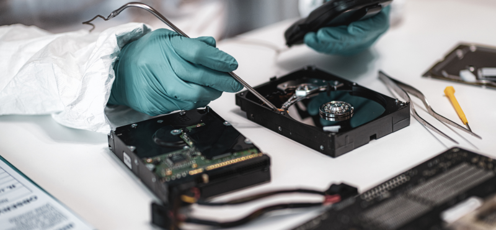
To grasp the pair of tweezers at x=418, y=94, the gripper must open about 24 millimeters.
The pair of tweezers at x=418, y=94 and the black cable at x=258, y=196 sit about 257 millimeters from each other.
